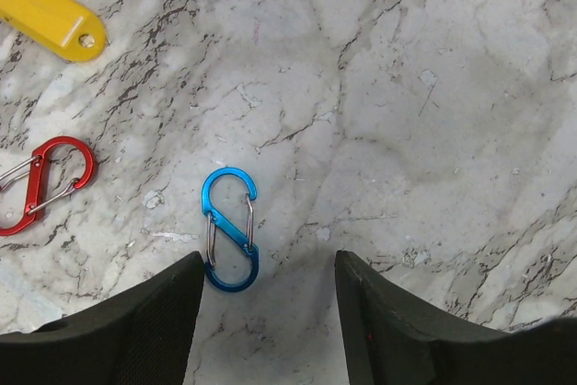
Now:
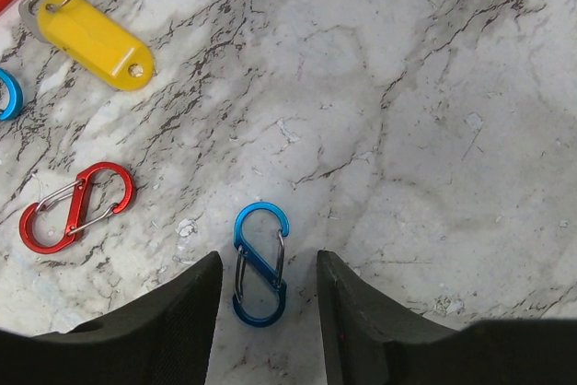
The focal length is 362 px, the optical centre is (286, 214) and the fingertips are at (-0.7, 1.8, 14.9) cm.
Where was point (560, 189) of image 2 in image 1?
[511, 138]
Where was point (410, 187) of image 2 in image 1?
[372, 144]
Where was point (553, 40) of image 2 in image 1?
out of view
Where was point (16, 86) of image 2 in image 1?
out of view
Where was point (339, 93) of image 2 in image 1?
[296, 56]
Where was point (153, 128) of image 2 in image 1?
[110, 100]
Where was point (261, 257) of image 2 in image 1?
[231, 223]
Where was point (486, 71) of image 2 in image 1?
[435, 28]
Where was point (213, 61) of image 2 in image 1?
[167, 28]
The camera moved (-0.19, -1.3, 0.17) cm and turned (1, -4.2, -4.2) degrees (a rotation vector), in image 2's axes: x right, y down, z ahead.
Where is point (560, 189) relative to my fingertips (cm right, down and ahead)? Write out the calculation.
Match in image 1: (511, 138)
Lens distortion: small
Without the rotation = (511, 138) rotated by (-1, 4.2, 4.2) degrees = (554, 159)
Disparity in y = 159 - 189 = -30 px
Pixels from centre = 159 - 214 = -55 px
Depth = (focal length * move down - pixels from centre * move ahead) / disparity = (362 * (-1.3) - (-55) * 0.17) / (-30) = (-470.6 - (-9.35)) / (-30) = -461.25 / (-30) = 15.4 cm
Right of the camera = (x - centre x) * depth / focal length = (560 - 286) * 15.4 / 362 = 11.7 cm
Down from the camera = (y - centre y) * depth / focal length = (189 - 214) * 15.4 / 362 = -1.1 cm
Offset = (right, down, depth) - fingertips = (11.7, -1.1, 15.4) - (-0.7, 1.8, 14.9) = (12.4, -2.9, 0.5) cm
Would closing now pinch that exact spot? no
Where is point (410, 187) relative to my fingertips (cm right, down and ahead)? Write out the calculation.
Match in image 1: (372, 144)
Lens distortion: small
Without the rotation = (372, 144) rotated by (-1, 4.2, 4.2) degrees = (405, 157)
Disparity in y = 157 - 187 = -30 px
Pixels from centre = 157 - 214 = -57 px
Depth = (focal length * move down - pixels from centre * move ahead) / disparity = (362 * (-1.3) - (-57) * 0.17) / (-30) = (-470.6 - (-9.69)) / (-30) = -460.91 / (-30) = 15.4 cm
Right of the camera = (x - centre x) * depth / focal length = (410 - 286) * 15.4 / 362 = 5.3 cm
Down from the camera = (y - centre y) * depth / focal length = (187 - 214) * 15.4 / 362 = -1.1 cm
Offset = (right, down, depth) - fingertips = (5.3, -1.1, 15.4) - (-0.7, 1.8, 14.9) = (6.0, -2.9, 0.5) cm
Would closing now pinch that exact spot? no
